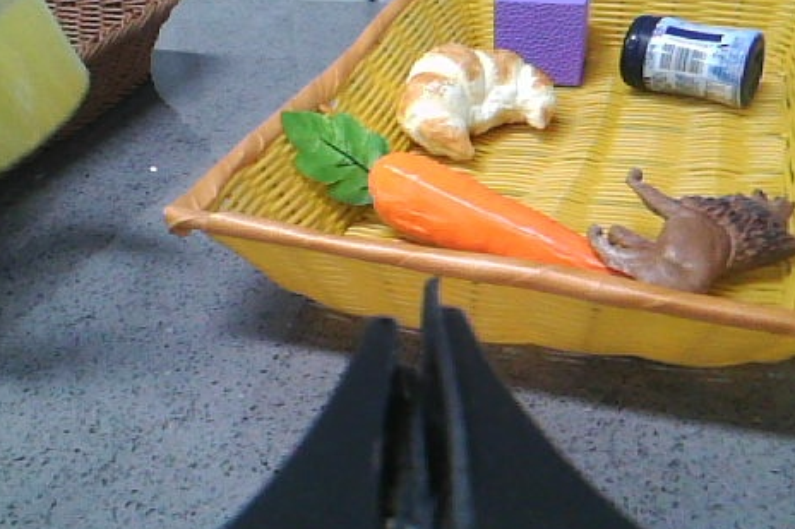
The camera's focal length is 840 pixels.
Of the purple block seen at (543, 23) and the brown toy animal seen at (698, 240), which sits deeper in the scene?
The farther one is the purple block.
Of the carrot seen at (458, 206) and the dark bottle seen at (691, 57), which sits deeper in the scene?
The farther one is the dark bottle.
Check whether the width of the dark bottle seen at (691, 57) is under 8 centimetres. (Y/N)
Y
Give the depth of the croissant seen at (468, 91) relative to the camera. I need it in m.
Close to 0.512 metres.
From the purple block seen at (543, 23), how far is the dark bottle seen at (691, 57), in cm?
9.5 centimetres or so.
